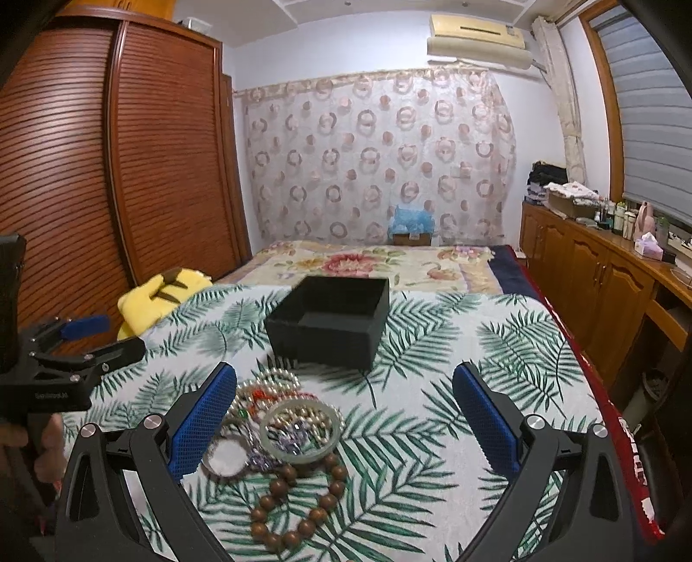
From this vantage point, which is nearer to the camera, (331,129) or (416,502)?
(416,502)

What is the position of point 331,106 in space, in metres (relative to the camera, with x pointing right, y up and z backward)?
(-0.109, 1.511, -1.798)

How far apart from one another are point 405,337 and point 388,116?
2049 millimetres

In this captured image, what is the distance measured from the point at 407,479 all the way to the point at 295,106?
96.10 inches

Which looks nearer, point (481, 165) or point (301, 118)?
point (481, 165)

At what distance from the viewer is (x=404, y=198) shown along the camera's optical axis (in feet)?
6.749

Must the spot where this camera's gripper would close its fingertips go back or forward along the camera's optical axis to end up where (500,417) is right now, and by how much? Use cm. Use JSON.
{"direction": "back", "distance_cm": 6.0}

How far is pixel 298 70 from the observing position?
1.680 m

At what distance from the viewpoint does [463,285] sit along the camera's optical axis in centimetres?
103.4

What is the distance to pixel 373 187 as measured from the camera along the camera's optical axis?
2.060 meters

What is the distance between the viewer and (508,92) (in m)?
1.384

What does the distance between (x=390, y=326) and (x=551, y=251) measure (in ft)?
5.643

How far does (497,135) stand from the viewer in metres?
1.586

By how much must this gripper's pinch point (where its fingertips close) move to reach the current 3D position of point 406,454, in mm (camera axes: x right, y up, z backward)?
(51, -101, -62)

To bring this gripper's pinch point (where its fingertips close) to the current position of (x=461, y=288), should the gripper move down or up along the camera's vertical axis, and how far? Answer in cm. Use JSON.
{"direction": "up", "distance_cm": 4.8}

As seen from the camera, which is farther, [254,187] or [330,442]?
[254,187]

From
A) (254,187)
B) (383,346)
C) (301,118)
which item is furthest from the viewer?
(254,187)

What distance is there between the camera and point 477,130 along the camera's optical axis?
1623mm

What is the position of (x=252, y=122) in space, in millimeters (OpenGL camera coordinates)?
(-833, 1525, -1944)

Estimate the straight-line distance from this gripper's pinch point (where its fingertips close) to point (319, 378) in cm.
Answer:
17.2

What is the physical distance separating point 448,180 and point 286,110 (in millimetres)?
1487

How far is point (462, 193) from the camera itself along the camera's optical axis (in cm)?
189.2

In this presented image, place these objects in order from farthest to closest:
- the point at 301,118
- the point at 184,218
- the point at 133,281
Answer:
the point at 301,118 > the point at 184,218 > the point at 133,281

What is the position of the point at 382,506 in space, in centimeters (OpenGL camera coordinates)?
(2.9, -16.2, -15.0)

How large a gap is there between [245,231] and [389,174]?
1.389m

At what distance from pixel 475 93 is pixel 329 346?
7.462 feet

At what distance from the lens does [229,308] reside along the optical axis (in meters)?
0.447
